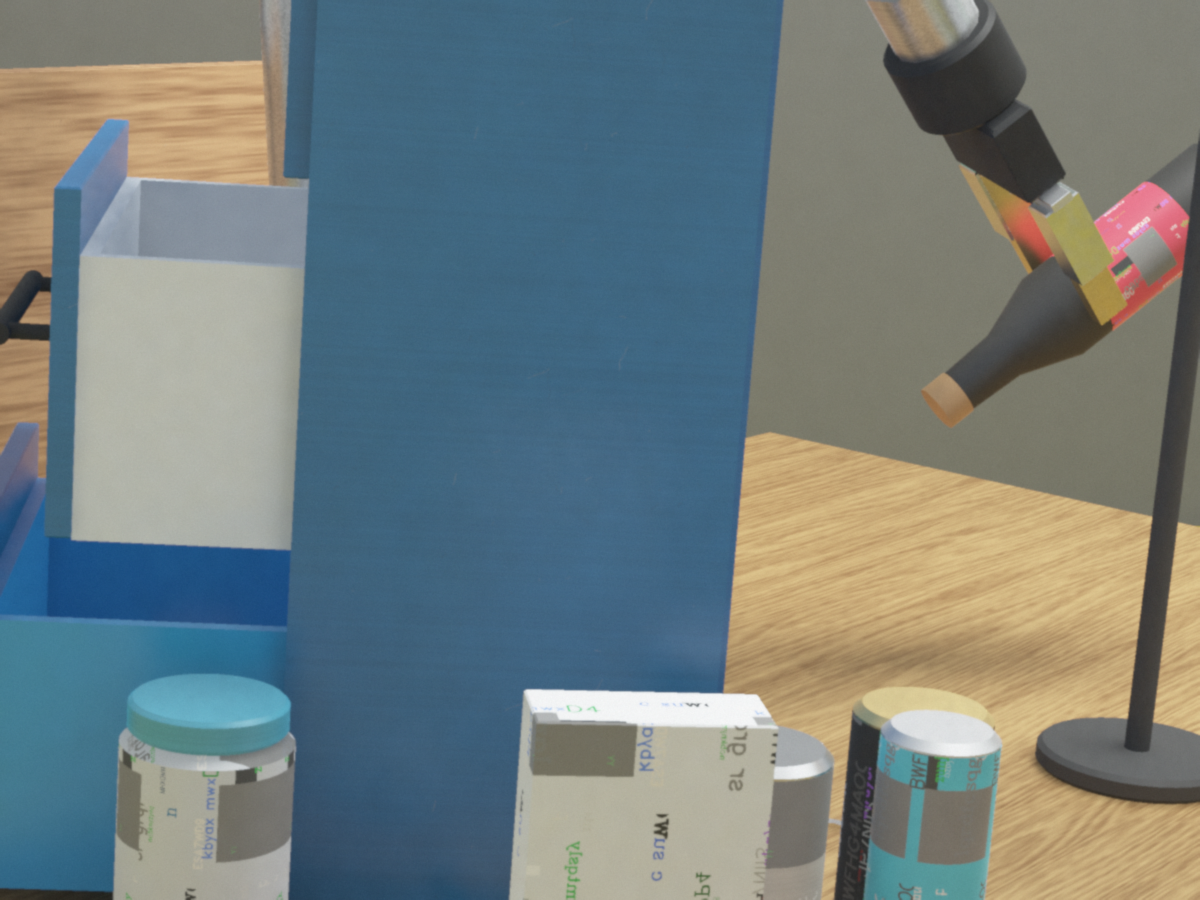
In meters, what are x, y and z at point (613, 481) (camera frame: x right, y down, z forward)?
(0.006, 0.014, 1.219)

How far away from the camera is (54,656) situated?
48.25 inches

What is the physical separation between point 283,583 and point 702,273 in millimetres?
401

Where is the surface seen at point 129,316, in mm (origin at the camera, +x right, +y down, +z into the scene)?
(-210, -60, 1193)

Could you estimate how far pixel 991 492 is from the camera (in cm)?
221.6

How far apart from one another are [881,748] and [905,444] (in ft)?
11.91

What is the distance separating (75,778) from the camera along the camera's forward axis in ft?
4.07

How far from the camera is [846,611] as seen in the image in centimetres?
183.5

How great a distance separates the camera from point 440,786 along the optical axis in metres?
1.25

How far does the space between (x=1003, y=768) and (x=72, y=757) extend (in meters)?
0.56

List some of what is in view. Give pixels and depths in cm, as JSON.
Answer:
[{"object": "bottle", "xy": [1056, 305], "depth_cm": 163.7}]

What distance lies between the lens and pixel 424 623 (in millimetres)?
1226

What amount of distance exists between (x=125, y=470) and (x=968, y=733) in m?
0.39

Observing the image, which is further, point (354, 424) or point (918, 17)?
point (918, 17)

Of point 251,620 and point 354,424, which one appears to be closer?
point 354,424

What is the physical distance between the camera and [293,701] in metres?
1.23

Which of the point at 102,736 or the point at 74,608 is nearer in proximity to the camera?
the point at 102,736

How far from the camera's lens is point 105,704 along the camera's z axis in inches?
48.54
